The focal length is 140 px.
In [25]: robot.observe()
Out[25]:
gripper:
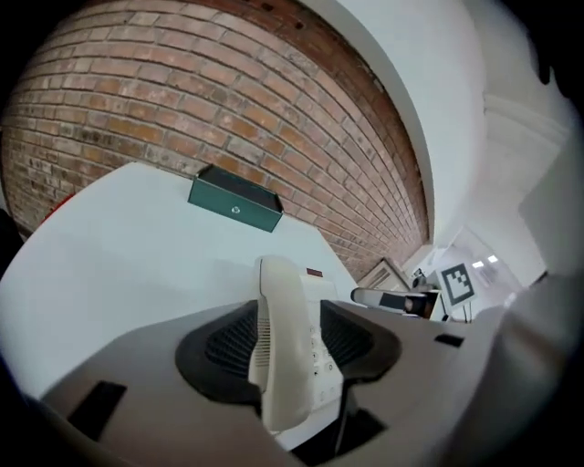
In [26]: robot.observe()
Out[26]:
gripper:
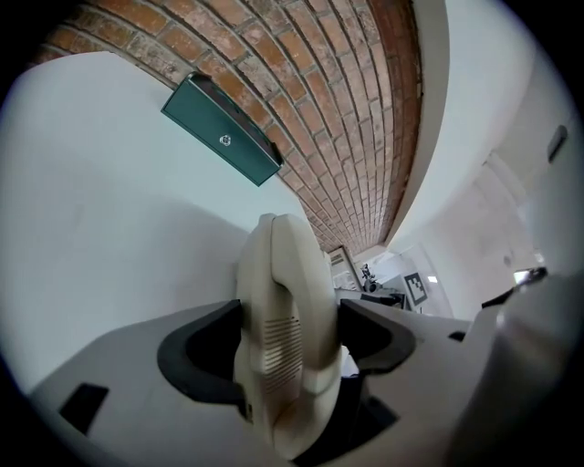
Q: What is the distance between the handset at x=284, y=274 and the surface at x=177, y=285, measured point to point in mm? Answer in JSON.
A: {"estimate_mm": 93}
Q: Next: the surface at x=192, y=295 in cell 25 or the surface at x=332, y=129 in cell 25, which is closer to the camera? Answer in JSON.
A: {"estimate": "surface at x=192, y=295 in cell 25"}
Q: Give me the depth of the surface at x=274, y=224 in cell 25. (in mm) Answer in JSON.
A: {"estimate_mm": 394}
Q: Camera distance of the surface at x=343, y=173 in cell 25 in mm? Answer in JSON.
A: {"estimate_mm": 562}
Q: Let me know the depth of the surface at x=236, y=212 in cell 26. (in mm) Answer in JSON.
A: {"estimate_mm": 206}
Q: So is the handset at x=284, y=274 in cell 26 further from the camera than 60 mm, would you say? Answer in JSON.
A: {"estimate": true}
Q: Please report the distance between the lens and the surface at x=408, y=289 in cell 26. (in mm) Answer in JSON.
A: {"estimate_mm": 172}
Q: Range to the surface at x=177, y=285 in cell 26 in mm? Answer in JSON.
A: {"estimate_mm": 92}
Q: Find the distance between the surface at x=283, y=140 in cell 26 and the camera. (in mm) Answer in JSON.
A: {"estimate_mm": 389}
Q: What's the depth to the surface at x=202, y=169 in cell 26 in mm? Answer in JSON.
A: {"estimate_mm": 173}
